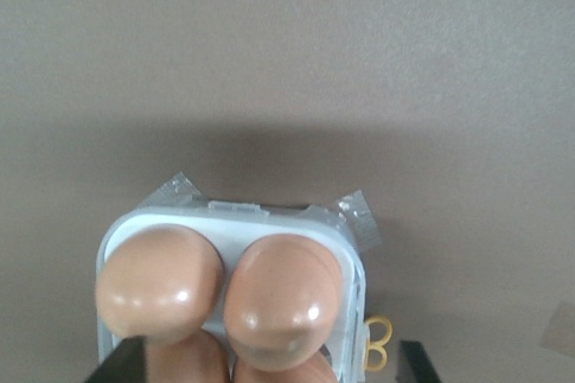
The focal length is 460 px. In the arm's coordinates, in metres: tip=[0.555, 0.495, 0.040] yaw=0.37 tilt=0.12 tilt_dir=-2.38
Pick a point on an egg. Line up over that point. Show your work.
Egg: at (282, 298)
Going straight down, the gripper lands at: (276, 353)
Offset right in the image ≈ 0.004 m
Offset up in the image ≈ 0.025 m
Image right, in the arm's axes = (cos(yaw), sin(yaw)) = (cos(0.37), sin(0.37)) = (0.932, 0.362)
Image up, in the arm's axes = (-sin(yaw), cos(yaw)) = (-0.362, 0.932)
Move = offset right × image right + offset up × image up = 0.004 × (0.932, 0.362) + 0.025 × (-0.362, 0.932) = (-0.005, 0.025) m
Target = tip + move = (0.555, 0.495) + (-0.005, 0.025) = (0.550, 0.520) m
Distance to move = √((-0.005)² + 0.025²) = 0.025 m
Lined up before moving (within 0.02 m)? 0.025 ≥ 0.02, so no
